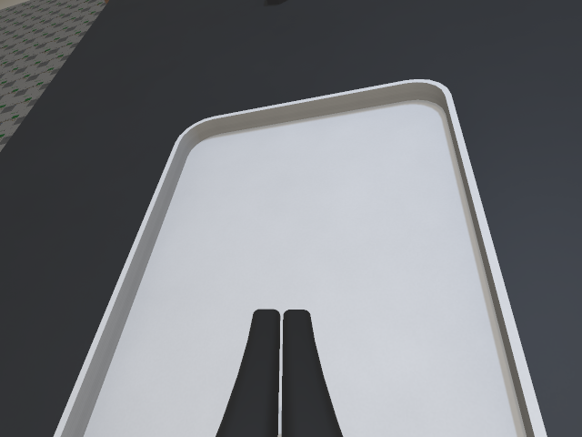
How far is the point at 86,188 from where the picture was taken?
0.245 meters

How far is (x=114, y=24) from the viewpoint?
0.428m

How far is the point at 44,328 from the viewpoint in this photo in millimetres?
183

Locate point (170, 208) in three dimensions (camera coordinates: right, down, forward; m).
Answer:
(-0.057, -0.004, 0.209)

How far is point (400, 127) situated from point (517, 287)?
92mm

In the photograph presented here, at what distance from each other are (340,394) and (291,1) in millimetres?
311

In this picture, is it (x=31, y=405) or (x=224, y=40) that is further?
(x=224, y=40)

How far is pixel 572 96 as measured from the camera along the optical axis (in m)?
0.192

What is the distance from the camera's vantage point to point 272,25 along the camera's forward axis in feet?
1.070

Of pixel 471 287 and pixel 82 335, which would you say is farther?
pixel 82 335

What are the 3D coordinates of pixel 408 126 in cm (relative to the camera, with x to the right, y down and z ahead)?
(5.4, -4.2, 20.3)

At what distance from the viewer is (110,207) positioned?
22.8cm

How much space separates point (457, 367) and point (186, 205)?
0.135m

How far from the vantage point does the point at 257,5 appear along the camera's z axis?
1.183ft

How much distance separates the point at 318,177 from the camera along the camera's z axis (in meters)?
0.195

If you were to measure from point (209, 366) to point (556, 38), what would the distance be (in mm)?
225

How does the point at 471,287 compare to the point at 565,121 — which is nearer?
the point at 471,287
